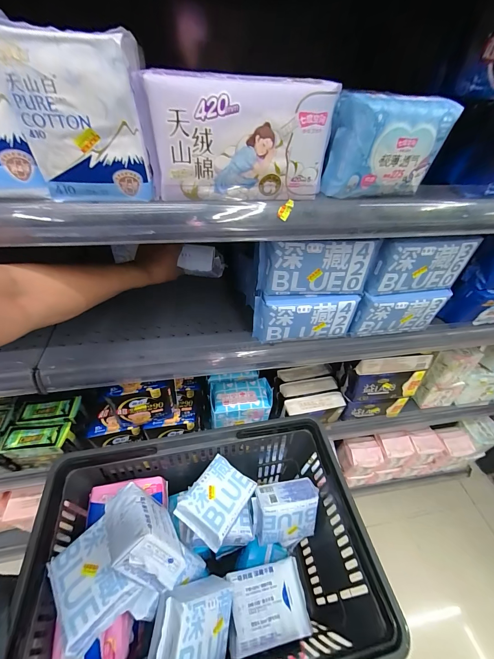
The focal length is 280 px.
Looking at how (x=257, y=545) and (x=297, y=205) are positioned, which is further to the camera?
(x=257, y=545)

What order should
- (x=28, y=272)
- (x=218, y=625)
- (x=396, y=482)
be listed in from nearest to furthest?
1. (x=28, y=272)
2. (x=218, y=625)
3. (x=396, y=482)

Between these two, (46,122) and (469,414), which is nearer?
(46,122)

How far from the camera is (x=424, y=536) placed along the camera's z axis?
0.998 metres

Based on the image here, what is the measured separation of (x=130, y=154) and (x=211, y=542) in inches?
20.65

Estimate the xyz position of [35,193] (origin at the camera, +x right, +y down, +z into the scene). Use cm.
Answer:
(-20.9, -13.5, 27.6)

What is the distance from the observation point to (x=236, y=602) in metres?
0.417

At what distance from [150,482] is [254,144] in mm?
533

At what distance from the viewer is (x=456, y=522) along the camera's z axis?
3.353 feet

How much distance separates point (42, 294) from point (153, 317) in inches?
8.45

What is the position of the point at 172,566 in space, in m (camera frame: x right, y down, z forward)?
(-0.098, 0.313, 0.369)

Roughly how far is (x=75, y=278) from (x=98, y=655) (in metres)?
0.484

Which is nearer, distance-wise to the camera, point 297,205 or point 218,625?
point 297,205

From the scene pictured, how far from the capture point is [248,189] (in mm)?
302

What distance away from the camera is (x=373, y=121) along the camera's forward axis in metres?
0.267

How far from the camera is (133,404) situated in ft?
1.786

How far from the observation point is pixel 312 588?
523 mm

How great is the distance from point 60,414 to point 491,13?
36.12 inches

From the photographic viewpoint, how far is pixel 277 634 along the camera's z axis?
15.46 inches

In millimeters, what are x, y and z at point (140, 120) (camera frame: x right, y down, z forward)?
(-95, -187, 250)

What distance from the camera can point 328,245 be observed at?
382 millimetres

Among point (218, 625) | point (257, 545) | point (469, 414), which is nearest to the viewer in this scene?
point (218, 625)

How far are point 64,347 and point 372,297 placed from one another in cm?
50.4
